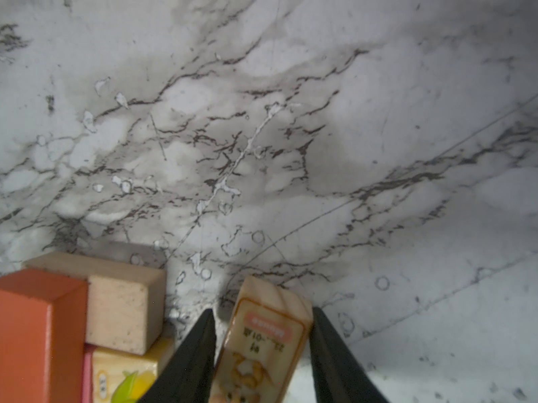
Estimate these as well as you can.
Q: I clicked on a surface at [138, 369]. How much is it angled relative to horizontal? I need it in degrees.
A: Roughly 2°.
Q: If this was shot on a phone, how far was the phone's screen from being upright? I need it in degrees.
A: Roughly 81°.
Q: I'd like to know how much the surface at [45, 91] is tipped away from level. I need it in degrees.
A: Roughly 0°.
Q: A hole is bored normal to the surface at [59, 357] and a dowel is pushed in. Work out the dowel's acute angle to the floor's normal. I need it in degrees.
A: Roughly 88°.
